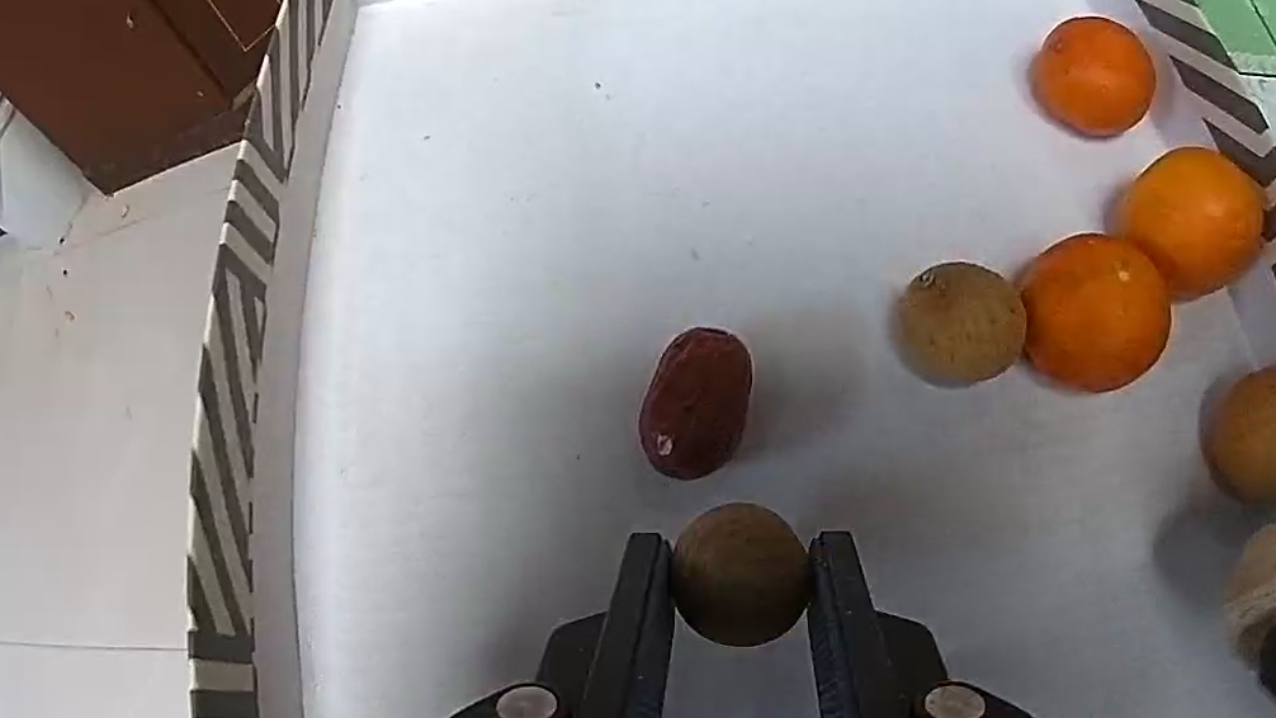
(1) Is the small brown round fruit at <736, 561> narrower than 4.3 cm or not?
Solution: Yes.
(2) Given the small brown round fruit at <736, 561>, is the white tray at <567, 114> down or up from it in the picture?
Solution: Up.
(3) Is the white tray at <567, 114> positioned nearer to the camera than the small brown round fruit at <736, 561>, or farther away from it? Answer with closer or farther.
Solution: Farther.
